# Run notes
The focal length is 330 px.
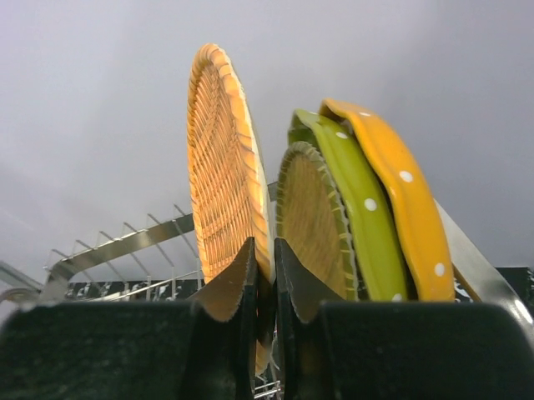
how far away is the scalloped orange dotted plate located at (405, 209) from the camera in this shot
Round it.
15 centimetres

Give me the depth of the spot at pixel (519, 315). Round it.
17 centimetres

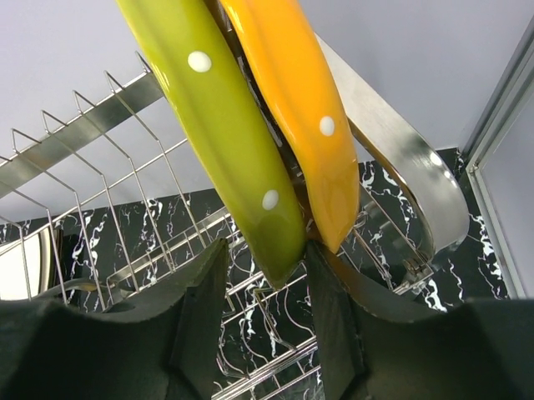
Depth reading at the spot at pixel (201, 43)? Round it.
10 centimetres

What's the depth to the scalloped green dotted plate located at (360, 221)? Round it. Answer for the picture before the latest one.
16 centimetres

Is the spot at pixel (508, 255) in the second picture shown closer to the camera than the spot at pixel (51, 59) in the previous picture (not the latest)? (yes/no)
no

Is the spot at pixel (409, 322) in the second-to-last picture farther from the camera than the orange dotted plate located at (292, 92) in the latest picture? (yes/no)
no

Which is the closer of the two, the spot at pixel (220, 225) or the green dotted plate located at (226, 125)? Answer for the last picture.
the green dotted plate located at (226, 125)

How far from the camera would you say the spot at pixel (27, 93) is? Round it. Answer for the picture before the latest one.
42 centimetres

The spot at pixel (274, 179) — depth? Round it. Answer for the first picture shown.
48 centimetres

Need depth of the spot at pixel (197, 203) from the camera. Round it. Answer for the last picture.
65 centimetres

